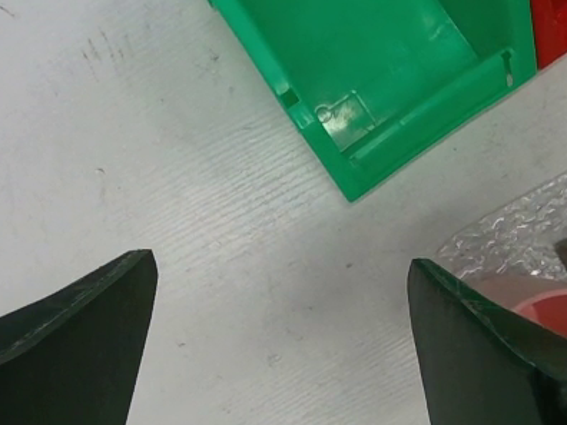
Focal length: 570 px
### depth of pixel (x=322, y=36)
roughly 32.5 centimeters

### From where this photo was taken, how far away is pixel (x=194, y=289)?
roughly 33.7 centimeters

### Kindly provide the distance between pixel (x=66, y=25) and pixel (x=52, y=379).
roughly 29.9 centimeters

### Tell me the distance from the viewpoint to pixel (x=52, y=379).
roughly 9.2 centimeters

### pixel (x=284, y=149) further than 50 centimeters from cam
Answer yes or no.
no

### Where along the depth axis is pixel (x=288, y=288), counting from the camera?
roughly 33.2 centimeters

